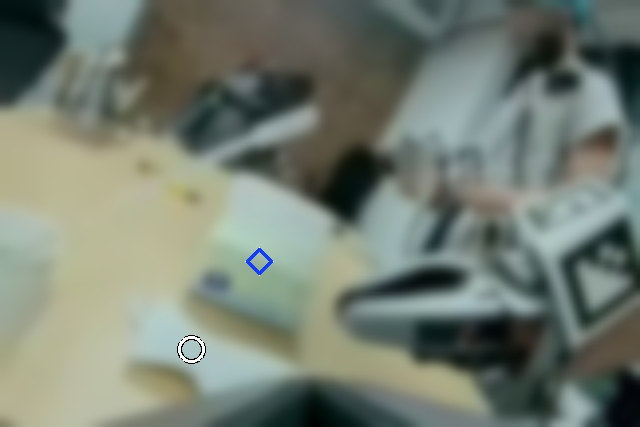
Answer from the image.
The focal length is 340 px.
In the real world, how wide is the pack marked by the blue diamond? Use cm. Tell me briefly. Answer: Best guess: 12.3 cm.
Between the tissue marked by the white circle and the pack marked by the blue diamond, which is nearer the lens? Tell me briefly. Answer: The nearer one is the tissue.
